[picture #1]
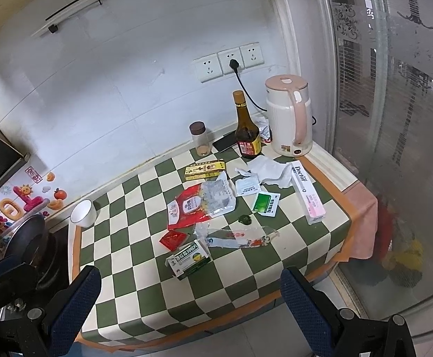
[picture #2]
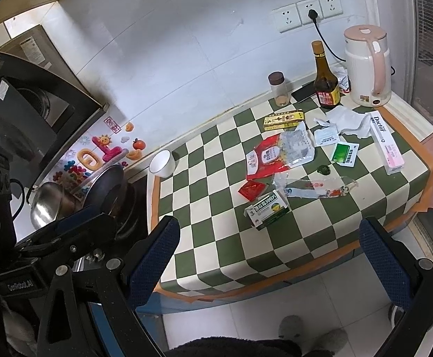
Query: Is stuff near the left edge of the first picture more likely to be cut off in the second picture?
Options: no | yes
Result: no
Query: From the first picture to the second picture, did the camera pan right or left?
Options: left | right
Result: left
